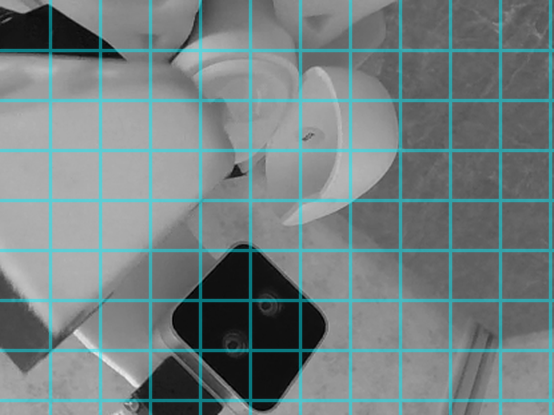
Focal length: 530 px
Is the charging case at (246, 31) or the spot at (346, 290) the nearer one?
charging case at (246, 31)
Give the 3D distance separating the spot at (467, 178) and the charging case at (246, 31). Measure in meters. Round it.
0.56
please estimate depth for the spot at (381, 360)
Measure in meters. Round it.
0.76
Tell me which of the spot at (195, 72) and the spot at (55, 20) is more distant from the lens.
spot at (55, 20)
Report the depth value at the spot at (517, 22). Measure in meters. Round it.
0.45
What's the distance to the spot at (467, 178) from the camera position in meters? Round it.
0.60
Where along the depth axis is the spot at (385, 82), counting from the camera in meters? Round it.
0.55
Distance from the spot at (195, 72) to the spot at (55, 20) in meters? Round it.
0.08
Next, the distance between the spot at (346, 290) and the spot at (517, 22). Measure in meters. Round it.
0.44
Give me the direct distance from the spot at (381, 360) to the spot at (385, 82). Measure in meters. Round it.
0.40
